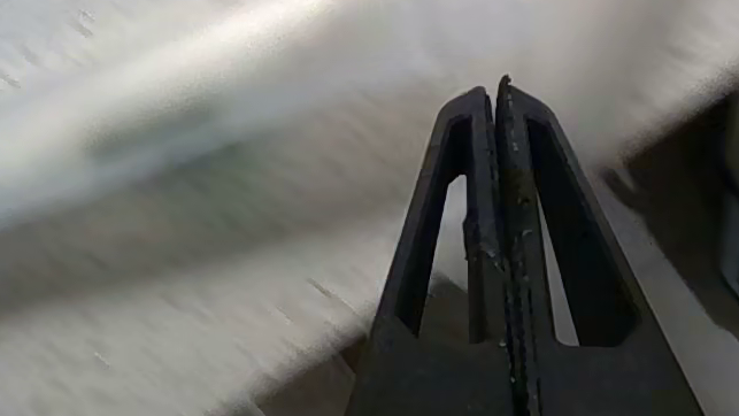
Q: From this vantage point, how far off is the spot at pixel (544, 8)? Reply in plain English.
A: The spot at pixel (544, 8) sits about 15.1 centimeters away.
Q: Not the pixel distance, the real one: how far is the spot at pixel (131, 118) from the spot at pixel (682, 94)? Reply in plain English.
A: About 11.7 centimeters.
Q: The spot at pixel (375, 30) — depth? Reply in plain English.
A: Depth: 15.4 centimeters.
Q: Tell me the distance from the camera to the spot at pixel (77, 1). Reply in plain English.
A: Estimated at 16.6 centimeters.
